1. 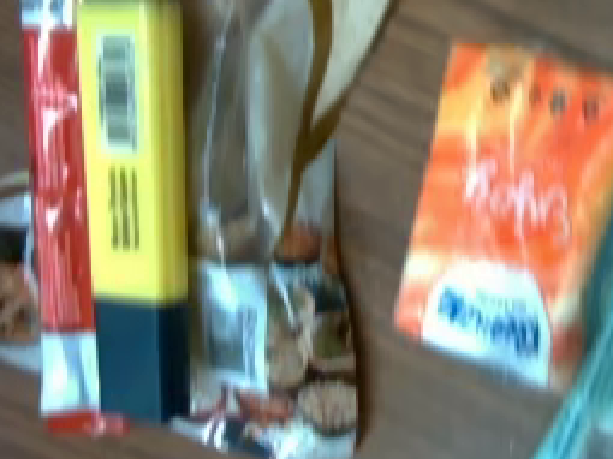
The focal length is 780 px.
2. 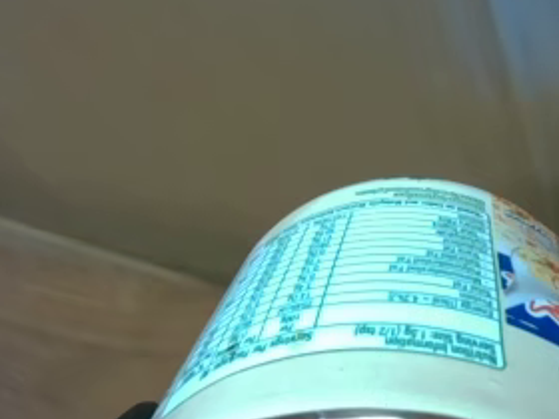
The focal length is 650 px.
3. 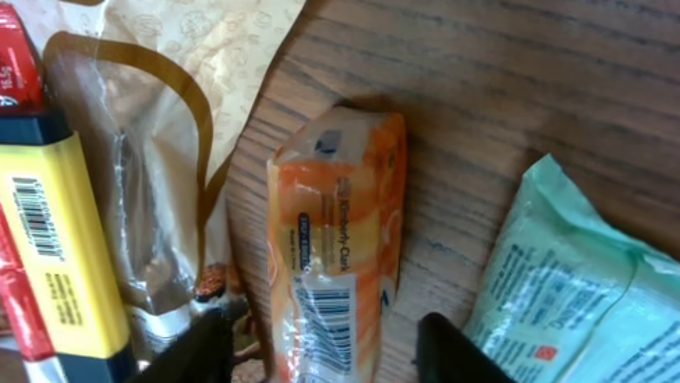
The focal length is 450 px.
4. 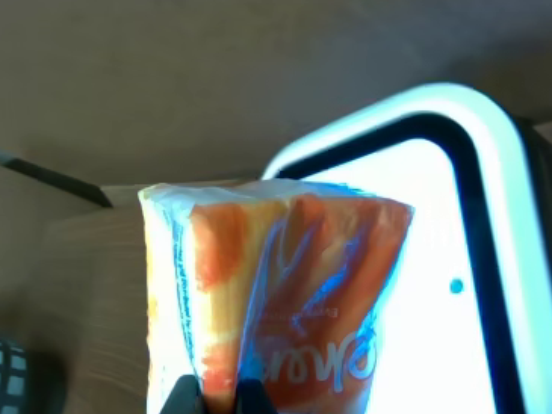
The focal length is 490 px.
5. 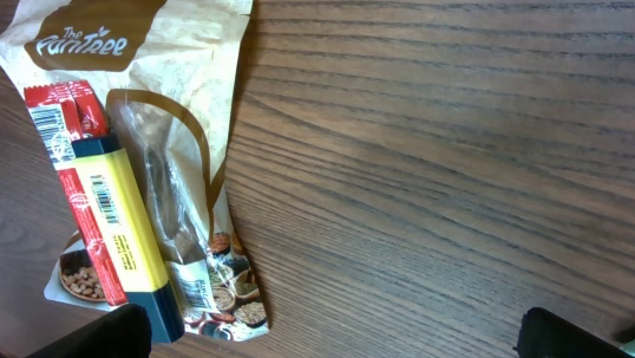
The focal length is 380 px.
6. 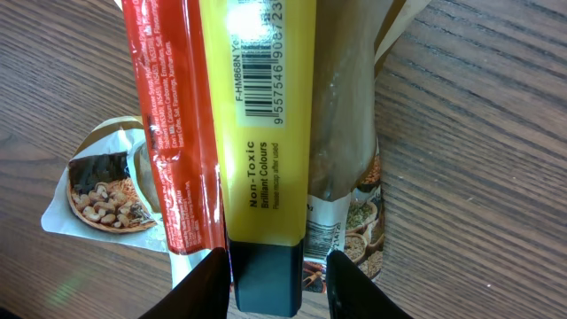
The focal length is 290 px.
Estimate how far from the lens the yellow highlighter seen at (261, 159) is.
approximately 7 centimeters

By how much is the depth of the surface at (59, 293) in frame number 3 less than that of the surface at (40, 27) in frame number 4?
10 centimeters

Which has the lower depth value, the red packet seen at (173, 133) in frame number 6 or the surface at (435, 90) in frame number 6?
the red packet seen at (173, 133) in frame number 6

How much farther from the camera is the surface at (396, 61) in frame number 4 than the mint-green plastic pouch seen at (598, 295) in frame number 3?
8 centimeters

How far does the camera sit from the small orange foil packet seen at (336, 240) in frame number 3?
approximately 10 centimeters

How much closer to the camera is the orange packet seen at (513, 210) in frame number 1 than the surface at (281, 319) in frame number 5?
6 centimeters

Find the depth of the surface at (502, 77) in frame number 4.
approximately 19 centimeters

